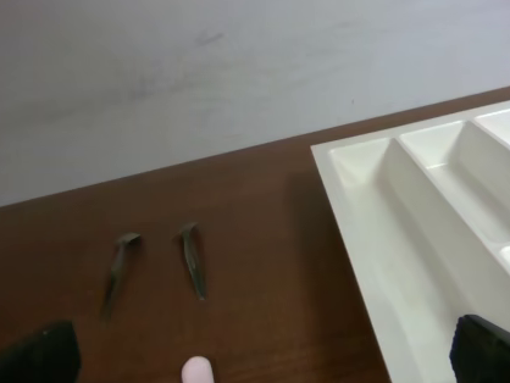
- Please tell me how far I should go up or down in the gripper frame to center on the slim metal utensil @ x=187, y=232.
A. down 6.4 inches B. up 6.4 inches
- A
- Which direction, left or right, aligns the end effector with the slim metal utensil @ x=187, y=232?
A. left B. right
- A
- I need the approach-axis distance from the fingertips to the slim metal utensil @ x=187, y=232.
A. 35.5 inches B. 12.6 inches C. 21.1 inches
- B
